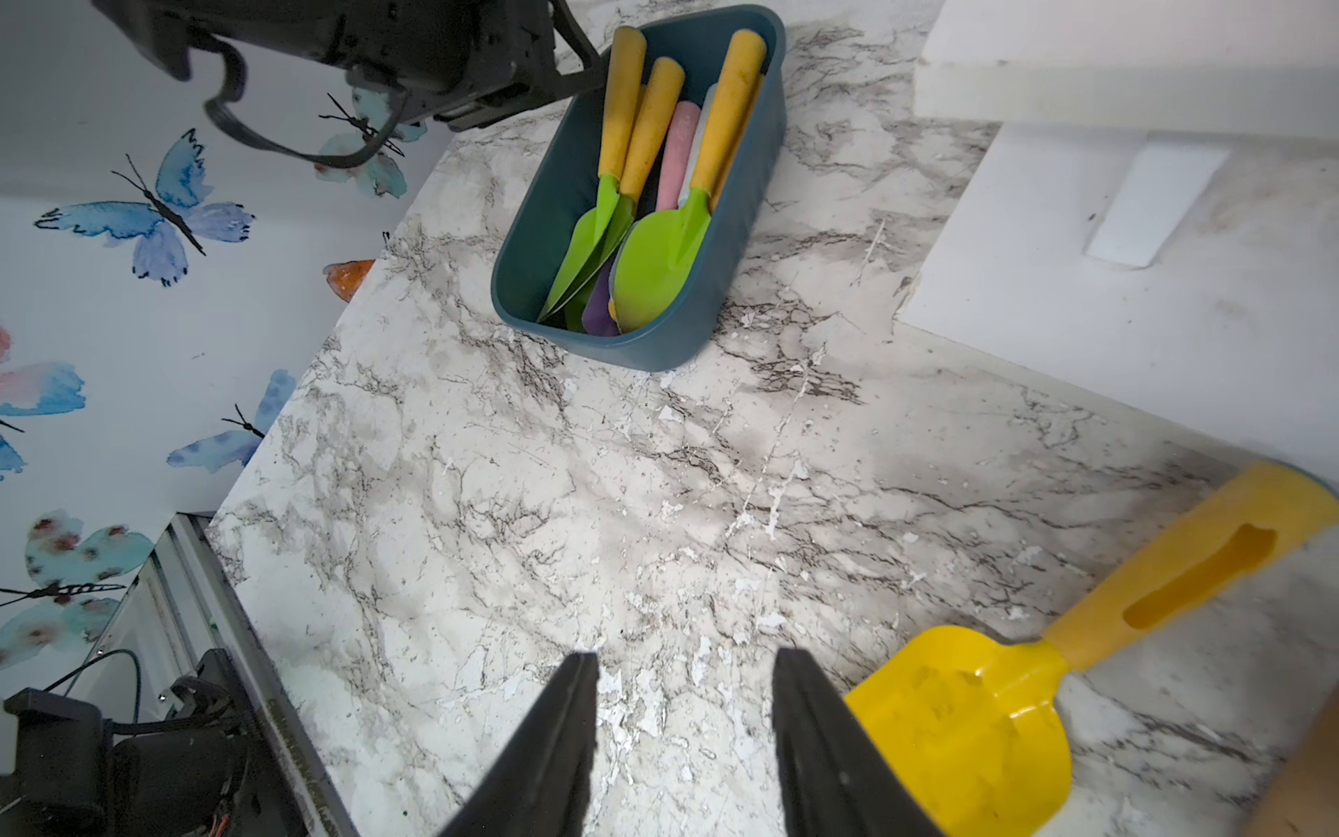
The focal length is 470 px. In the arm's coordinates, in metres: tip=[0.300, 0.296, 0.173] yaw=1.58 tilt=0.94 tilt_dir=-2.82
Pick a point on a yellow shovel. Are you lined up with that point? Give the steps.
Yellow shovel: pixel (957, 725)
Where the gripper would land if it went straight down: (803, 657)
Error right in the picture: about 0.063 m
Error up in the picture: about -0.024 m
Picture right, in the arm's axes = (cos(yaw), sin(yaw)) = (cos(1.58), sin(1.58)) = (-0.009, 1.000)
Picture up, in the arm's axes = (-sin(yaw), cos(yaw)) = (-1.000, -0.009)
Move = error right * picture right + error up * picture up = 0.063 * (-0.009, 1.000) + (-0.024) * (-1.000, -0.009) = (0.023, 0.063) m
New position = tip + move = (0.300, 0.296) + (0.023, 0.063) = (0.323, 0.359) m
Distance to move = sqrt(0.023^2 + 0.063^2) = 0.067 m
Lined up (within 0.02 m)? 0.067 >= 0.02, so no
